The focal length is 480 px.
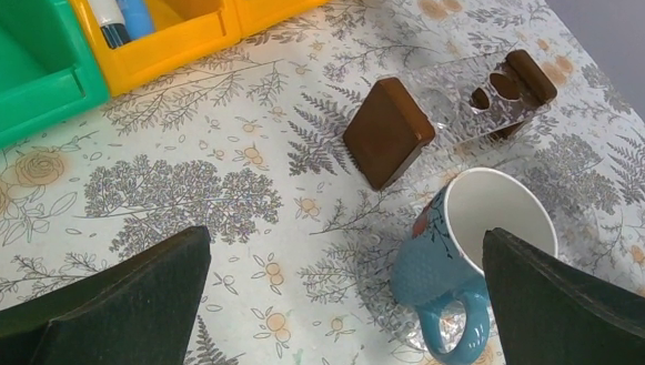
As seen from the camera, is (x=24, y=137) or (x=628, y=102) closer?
(x=24, y=137)

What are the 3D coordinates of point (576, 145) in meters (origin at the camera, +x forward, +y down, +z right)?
(0.541, -0.043, 0.300)

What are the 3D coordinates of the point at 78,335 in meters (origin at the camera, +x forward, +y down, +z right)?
(0.083, 0.026, -0.041)

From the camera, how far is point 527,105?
0.433 m

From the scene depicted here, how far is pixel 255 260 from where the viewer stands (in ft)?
1.110

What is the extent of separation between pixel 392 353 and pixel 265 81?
250 millimetres

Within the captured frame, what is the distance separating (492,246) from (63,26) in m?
0.286

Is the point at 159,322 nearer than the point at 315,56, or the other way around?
the point at 159,322

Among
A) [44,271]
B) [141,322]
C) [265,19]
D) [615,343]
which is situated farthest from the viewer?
[265,19]

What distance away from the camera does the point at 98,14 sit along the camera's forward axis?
13.19 inches

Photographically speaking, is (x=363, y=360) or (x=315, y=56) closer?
(x=363, y=360)

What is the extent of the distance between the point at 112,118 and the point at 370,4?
31.7 cm

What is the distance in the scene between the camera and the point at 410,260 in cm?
31.4

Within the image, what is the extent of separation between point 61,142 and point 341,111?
0.736 feet

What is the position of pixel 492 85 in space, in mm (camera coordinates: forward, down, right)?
(425, -88, 156)

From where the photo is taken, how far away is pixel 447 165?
0.448m

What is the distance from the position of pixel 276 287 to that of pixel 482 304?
0.139 meters

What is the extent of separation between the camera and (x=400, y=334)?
34.5cm

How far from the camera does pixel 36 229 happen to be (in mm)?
302

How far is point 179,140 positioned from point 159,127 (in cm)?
1.8

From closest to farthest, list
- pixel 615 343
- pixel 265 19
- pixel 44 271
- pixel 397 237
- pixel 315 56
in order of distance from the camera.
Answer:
pixel 615 343
pixel 44 271
pixel 397 237
pixel 265 19
pixel 315 56

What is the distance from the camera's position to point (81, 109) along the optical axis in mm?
322

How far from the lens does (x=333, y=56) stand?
0.474m
